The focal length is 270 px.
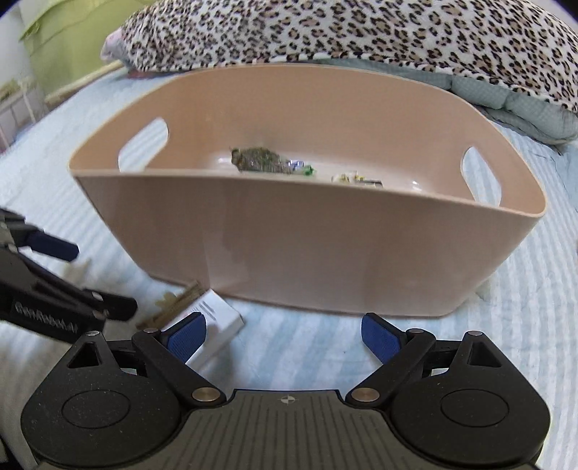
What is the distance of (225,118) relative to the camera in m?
0.271

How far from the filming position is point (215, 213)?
0.111 m

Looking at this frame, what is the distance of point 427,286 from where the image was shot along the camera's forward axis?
137 mm

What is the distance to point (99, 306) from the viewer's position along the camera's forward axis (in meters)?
0.129

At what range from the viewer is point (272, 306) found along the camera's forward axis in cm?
18.7

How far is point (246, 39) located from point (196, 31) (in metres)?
0.161

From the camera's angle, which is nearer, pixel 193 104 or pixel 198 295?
pixel 198 295

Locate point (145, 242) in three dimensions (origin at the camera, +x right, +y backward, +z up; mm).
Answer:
(-87, -149, 7)

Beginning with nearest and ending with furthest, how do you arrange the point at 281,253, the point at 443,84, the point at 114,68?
1. the point at 281,253
2. the point at 443,84
3. the point at 114,68

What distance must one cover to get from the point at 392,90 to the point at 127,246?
10.61 inches

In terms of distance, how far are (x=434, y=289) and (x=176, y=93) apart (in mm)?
283

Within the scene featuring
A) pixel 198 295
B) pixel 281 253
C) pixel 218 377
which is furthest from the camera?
pixel 198 295

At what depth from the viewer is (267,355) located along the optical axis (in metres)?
0.165

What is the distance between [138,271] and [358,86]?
268 mm

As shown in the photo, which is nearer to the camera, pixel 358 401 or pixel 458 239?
pixel 358 401

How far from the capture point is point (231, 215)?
0.363ft

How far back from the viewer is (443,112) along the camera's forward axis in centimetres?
20.6

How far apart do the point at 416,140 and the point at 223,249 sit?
0.234m

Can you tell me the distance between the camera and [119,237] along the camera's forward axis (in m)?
0.156

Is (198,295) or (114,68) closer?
(198,295)

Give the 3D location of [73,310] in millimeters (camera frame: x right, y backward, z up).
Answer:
(-108, -101, -28)

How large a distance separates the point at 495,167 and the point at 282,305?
19.0cm

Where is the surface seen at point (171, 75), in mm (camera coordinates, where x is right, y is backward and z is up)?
(-334, -592, 507)
